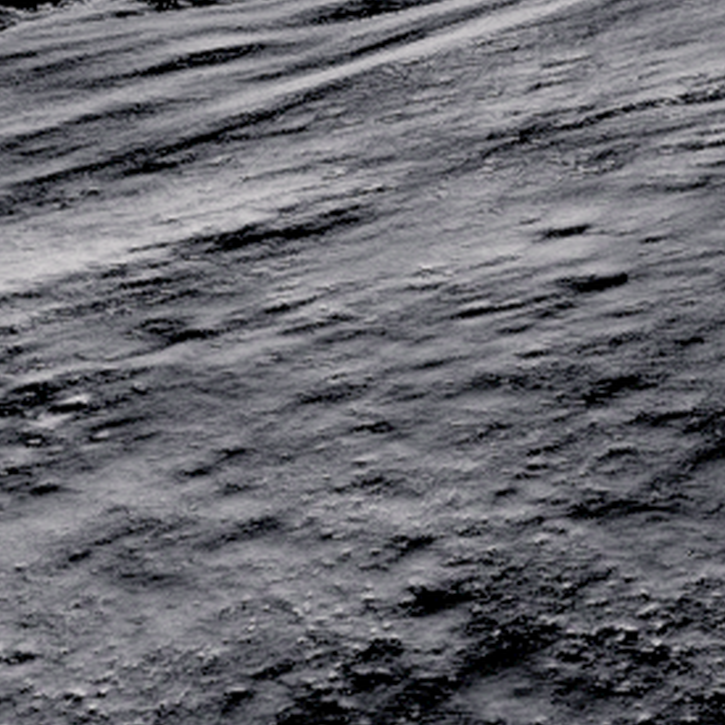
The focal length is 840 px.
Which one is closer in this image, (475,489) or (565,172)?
(475,489)

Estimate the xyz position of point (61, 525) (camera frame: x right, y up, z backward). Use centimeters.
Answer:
(-442, -243, -1213)

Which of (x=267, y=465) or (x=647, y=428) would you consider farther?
(x=267, y=465)

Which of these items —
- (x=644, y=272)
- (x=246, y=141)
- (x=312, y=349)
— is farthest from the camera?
(x=246, y=141)

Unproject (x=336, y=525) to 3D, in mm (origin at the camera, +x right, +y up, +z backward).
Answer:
(-339, -2111, -10538)

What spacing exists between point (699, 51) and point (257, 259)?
55.1 ft

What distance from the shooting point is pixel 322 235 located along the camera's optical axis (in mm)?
22912

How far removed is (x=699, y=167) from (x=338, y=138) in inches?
672

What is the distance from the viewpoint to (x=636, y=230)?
16854 millimetres

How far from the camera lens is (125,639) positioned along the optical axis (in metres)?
9.45

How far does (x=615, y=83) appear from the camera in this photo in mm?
28615

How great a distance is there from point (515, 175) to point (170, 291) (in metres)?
9.31

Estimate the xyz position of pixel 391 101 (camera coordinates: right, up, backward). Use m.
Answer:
(1.16, 10.26, -36.35)

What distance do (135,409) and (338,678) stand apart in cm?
852

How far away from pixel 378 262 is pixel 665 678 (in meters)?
13.6

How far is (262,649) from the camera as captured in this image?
8.77 m

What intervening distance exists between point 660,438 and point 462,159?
1663 cm

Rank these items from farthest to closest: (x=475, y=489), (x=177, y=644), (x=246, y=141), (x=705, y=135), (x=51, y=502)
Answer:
(x=246, y=141) → (x=705, y=135) → (x=51, y=502) → (x=475, y=489) → (x=177, y=644)

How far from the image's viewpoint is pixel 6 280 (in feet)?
88.5

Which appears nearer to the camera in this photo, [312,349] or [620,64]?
[312,349]

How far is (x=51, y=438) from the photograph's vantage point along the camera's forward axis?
49.4 feet

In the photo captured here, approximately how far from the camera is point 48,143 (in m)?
50.0

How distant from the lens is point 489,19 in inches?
2050
